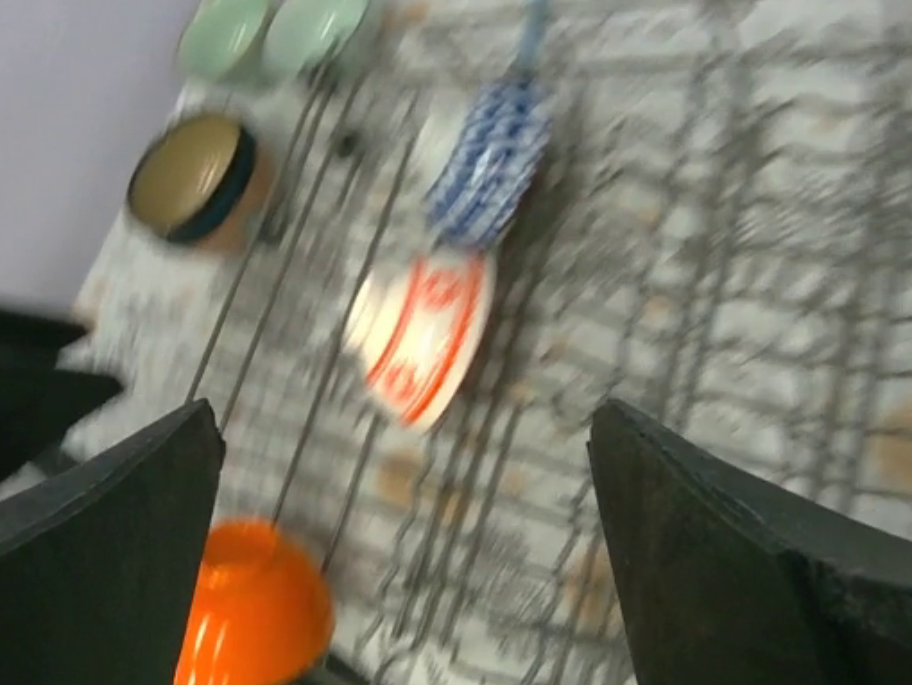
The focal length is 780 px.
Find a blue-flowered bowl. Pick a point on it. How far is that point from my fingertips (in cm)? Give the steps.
Where the fingertips would meet: at (402, 414), depth ≈ 14.9 cm
Blue-flowered bowl: at (475, 192), depth ≈ 44.6 cm
Ahead = object depth - fingertip depth = 44.6 - 14.9 = 29.7 cm
Right of the fingertips ≈ 4.0 cm
Down from the fingertips ≈ -9.1 cm
Straight-line distance = √(ahead² + right² + down²) = √(29.7² + 4.0² + (-9.1)²) = 31.3 cm
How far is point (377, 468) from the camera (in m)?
0.517
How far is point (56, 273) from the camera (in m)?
0.833
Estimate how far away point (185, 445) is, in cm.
12.8
